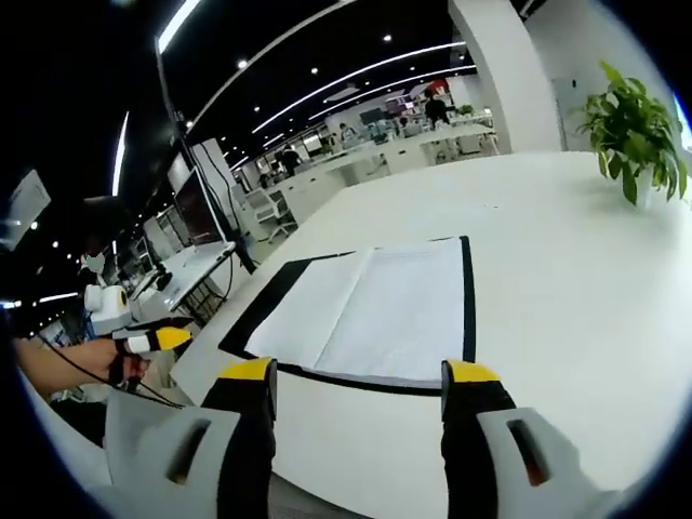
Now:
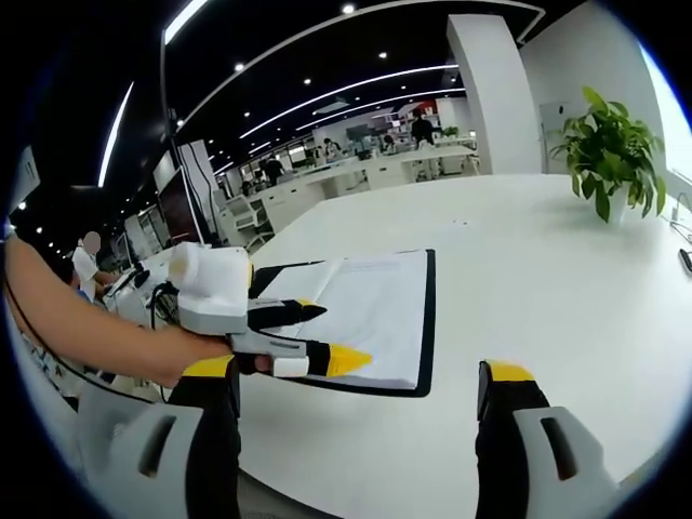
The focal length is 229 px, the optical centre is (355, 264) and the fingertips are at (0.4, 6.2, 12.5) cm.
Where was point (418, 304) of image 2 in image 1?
[457, 295]
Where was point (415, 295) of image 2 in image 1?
[452, 286]
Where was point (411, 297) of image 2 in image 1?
[448, 288]
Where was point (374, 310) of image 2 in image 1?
[413, 304]
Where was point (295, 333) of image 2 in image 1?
[331, 330]
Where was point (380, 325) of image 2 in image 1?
[420, 320]
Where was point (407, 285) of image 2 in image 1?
[443, 276]
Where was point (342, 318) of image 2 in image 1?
[379, 313]
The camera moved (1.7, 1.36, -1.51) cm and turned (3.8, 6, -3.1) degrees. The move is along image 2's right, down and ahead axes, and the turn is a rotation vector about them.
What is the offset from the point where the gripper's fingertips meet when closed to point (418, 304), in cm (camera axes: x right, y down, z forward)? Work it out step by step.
In image 1: (457, 295)
Lens distortion: too large to triangulate
Depth by eye ≈ 32.3 cm
Right of the camera ≈ 9.3 cm
Down from the camera ≈ 5.8 cm
Offset = (right, down, depth) - fingertips = (9.3, 5.8, 32.3) - (0.4, 6.2, 12.5) = (8.9, -0.4, 19.8) cm
Is that point where the fingertips would close? no
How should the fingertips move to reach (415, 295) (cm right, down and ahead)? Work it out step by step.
In image 1: (452, 286)
Lens distortion: too large to triangulate
Depth by eye ≈ 34.2 cm
Right of the camera ≈ 9.3 cm
Down from the camera ≈ 4.8 cm
Offset = (right, down, depth) - fingertips = (9.3, 4.8, 34.2) - (0.4, 6.2, 12.5) = (8.9, -1.4, 21.7) cm
Is that point where the fingertips would close? no
